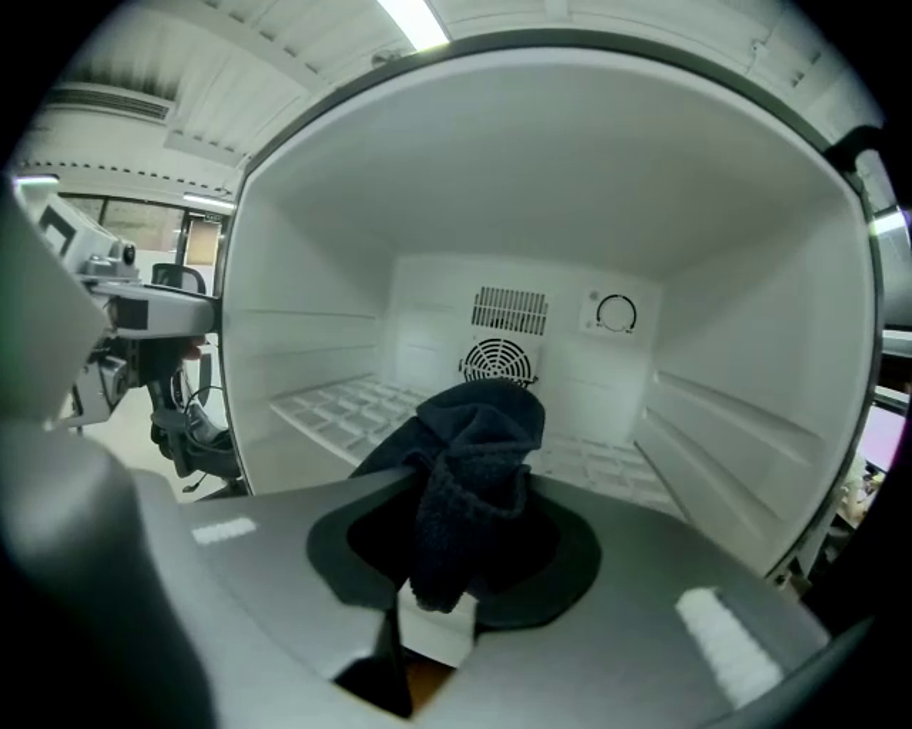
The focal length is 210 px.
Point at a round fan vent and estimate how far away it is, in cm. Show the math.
Position in the image: (500, 366)
Endpoints: (467, 358), (529, 363)
Size in the image = sqrt((529 - 467)^2 + (363 - 358)^2) = 62 px
Actual size ≈ 7.4 cm
Depth = focal length * actual size / size in the image = 210 * 7.4 / 62 = 25.1 cm
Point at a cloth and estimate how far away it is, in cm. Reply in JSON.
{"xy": [478, 457], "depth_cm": 9.6}
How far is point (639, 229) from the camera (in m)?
0.114
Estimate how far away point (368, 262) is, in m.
0.243
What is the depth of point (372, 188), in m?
0.126
